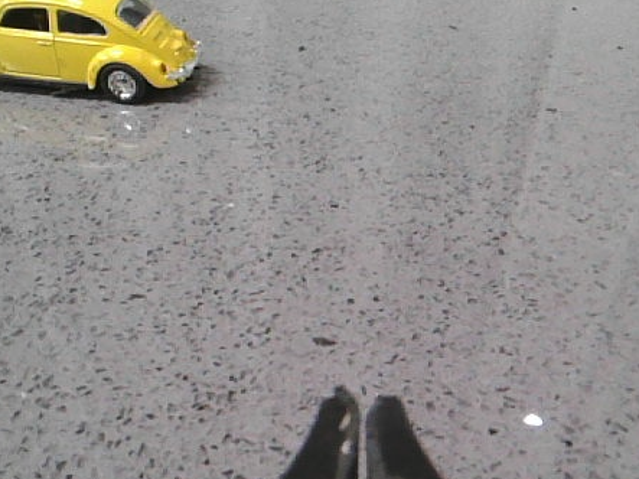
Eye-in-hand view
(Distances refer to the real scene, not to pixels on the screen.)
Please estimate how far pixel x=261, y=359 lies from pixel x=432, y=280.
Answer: Just about 2.4 inches.
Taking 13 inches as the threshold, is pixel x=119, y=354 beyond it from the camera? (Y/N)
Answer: N
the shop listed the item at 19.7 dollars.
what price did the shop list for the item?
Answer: the shop listed it at 19.7 dollars.
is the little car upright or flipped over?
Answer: it's upright, sitting on its wheels.
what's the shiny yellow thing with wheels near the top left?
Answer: a toy car
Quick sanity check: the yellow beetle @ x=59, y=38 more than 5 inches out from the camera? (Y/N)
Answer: Y
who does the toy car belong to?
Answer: can't tell from the photo
